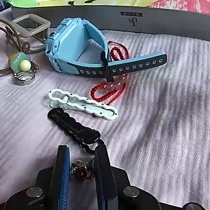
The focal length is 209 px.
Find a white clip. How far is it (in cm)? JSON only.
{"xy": [82, 104], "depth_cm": 16.6}
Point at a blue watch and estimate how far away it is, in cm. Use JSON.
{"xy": [77, 48], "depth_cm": 20.3}
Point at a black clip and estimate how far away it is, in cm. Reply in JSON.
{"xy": [73, 129], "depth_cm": 14.1}
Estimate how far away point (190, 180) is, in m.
0.10
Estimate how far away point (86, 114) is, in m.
0.16
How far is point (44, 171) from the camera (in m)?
0.09
